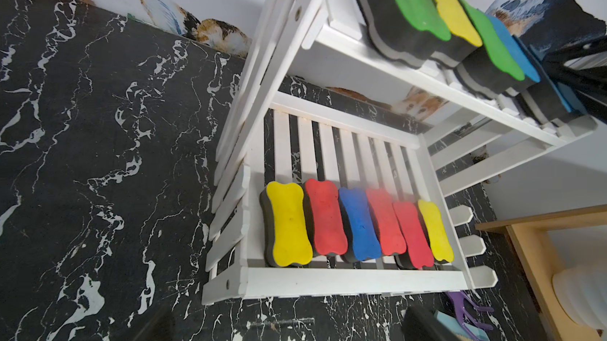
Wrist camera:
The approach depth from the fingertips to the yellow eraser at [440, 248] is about 15.7 centimeters.
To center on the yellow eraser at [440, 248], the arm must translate right.
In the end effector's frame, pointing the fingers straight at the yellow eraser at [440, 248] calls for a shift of 17.7 centimeters to the right and 10.6 centimeters down.
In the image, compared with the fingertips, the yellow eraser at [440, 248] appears higher.
